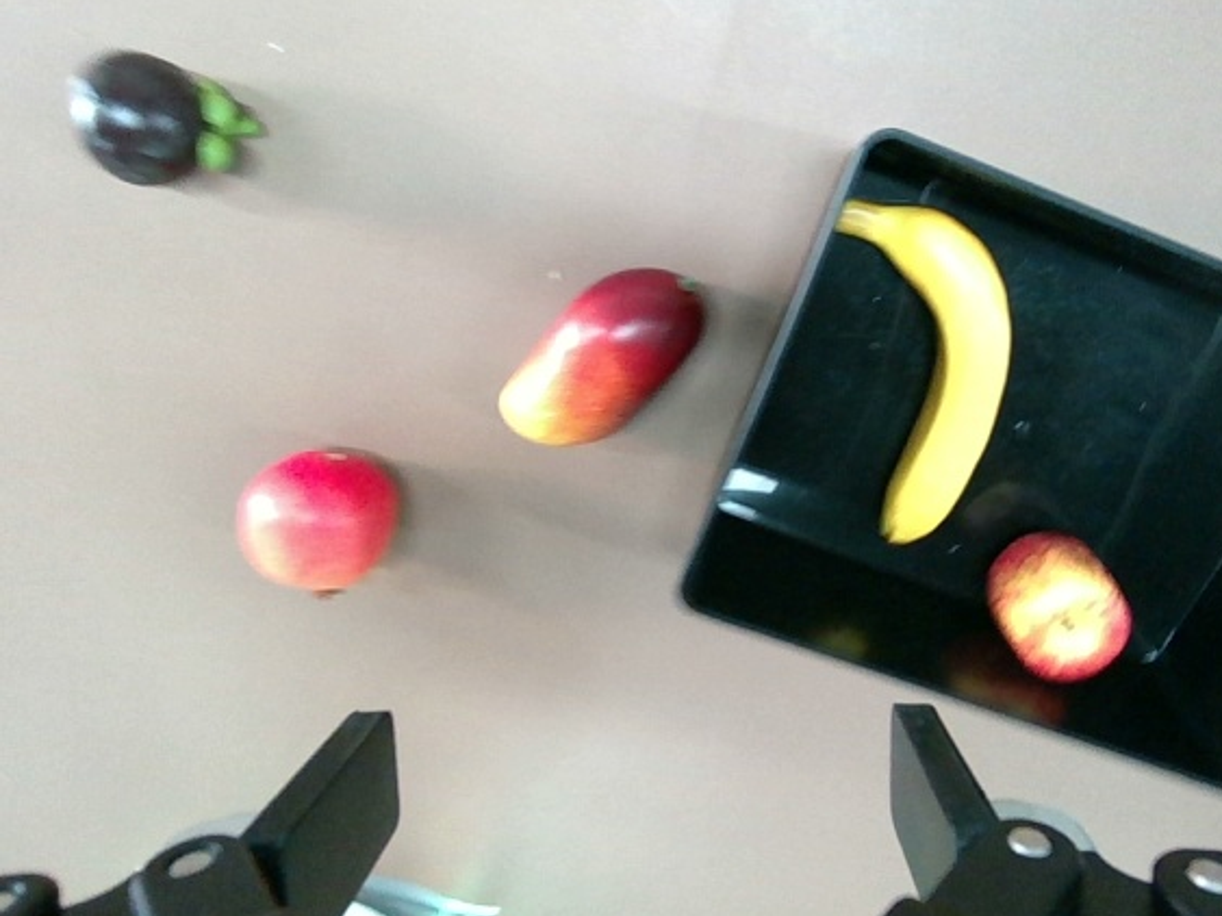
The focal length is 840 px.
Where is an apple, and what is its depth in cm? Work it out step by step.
Position in the image: (1058, 606)
Edge pixels: (1008, 639), (1107, 573)
Apparent span = sqrt((1107 - 1008)^2 + (639 - 573)^2) = 119 px
Real span: about 6.4 cm
Distance = focal length * real span / apparent span = 840 * 6.4 / 119 = 45.2 cm
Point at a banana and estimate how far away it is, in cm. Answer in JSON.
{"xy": [943, 259], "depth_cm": 40.5}
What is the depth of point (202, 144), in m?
0.412
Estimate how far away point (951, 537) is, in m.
0.501
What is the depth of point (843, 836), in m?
0.584
